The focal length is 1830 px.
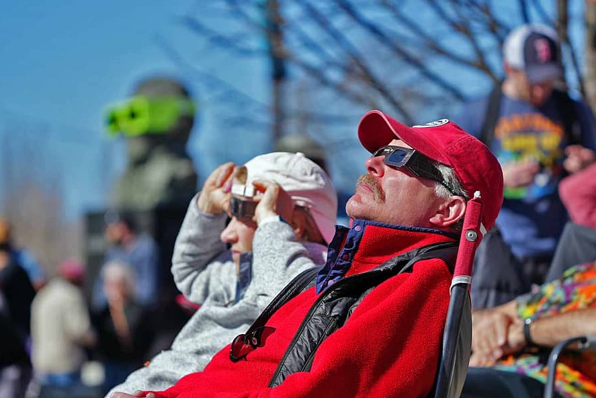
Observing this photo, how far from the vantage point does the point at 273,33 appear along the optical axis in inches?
552

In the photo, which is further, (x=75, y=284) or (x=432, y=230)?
(x=75, y=284)

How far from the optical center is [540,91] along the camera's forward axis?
32.1 feet

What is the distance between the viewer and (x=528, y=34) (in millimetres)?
9978

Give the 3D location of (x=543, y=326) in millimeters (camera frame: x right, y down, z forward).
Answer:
(956, 495, 7120)

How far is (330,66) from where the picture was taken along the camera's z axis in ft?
45.5

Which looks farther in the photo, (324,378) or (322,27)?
(322,27)

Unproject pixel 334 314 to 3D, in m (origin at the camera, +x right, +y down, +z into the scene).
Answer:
(0.09, 0.30, 4.74)

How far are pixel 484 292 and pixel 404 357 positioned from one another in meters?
4.30

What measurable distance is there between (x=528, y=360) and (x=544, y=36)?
3146 millimetres

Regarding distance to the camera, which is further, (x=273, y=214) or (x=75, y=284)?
(x=75, y=284)

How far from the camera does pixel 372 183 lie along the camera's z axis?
5.15 meters

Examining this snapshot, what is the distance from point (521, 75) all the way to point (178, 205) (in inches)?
494

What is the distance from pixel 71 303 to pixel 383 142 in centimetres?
1498

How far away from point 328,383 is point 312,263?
5.96 ft

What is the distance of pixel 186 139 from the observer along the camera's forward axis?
2537cm

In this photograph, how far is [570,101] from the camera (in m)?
9.98

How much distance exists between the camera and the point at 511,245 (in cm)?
970

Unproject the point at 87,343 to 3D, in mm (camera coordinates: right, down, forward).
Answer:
(-2255, 1545, 19654)

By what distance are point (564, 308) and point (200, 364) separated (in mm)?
2054

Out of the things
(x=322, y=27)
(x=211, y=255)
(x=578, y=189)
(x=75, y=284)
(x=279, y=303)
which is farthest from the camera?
(x=75, y=284)

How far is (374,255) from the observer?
4.96 m

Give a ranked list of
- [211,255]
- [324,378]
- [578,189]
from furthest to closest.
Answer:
[578,189] > [211,255] > [324,378]
